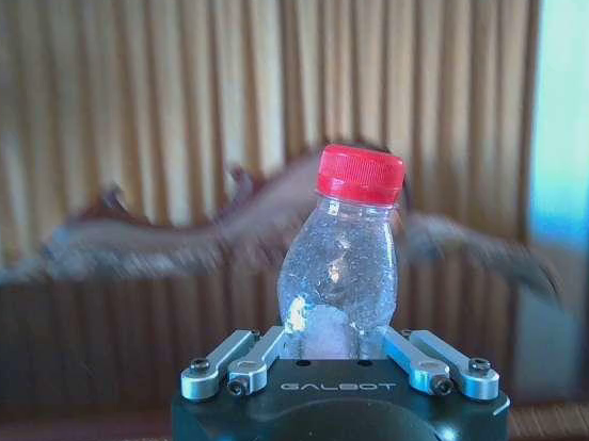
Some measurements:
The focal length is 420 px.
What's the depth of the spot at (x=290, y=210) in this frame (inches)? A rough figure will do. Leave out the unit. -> 71
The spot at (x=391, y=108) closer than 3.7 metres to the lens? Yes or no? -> yes
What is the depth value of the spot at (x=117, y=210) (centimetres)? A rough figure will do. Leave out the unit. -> 192
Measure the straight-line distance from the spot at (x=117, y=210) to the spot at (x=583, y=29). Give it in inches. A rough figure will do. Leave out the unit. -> 87
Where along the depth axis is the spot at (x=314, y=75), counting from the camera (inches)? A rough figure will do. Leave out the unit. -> 96
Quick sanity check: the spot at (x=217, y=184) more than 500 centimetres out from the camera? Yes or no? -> no
